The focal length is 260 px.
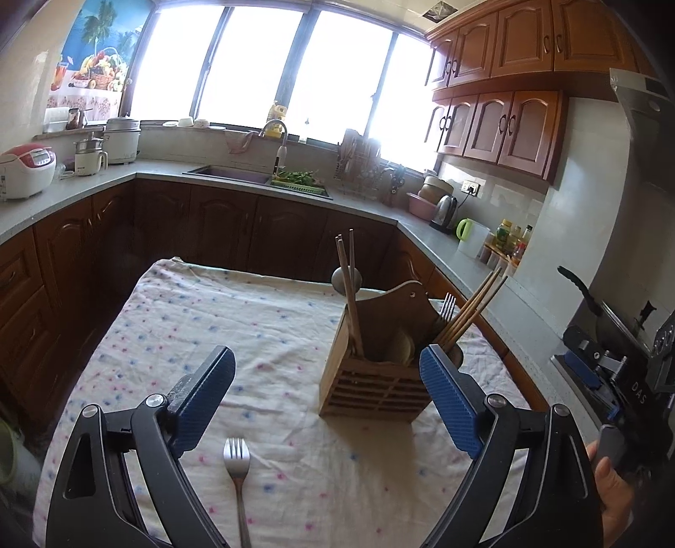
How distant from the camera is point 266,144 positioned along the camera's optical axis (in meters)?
1.510

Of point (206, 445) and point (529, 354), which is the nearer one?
point (206, 445)

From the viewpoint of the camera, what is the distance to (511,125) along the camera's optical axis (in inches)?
30.89

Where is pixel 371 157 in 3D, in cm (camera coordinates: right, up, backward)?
(28.7, 73.6, -146.6)

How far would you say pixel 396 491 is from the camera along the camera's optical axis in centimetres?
21.8

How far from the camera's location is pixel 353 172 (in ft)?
4.933

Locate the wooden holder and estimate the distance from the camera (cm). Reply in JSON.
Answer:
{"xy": [376, 380], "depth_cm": 26.9}

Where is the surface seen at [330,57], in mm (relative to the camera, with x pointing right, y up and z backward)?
(40, 1613, -1412)

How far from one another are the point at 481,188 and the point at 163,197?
1.837 m

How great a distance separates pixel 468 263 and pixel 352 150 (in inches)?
37.61

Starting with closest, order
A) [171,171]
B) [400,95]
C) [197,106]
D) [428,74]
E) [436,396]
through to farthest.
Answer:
[436,396], [171,171], [428,74], [197,106], [400,95]

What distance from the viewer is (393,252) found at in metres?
1.274

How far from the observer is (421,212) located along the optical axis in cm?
155.8

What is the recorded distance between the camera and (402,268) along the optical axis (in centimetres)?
115.5

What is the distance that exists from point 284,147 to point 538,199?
1.457 metres

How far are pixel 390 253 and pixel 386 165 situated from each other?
2.007ft

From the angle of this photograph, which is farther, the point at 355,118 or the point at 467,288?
the point at 355,118

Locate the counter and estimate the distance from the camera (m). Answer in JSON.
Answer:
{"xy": [190, 312], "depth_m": 0.399}

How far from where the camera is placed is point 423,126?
5.238 ft
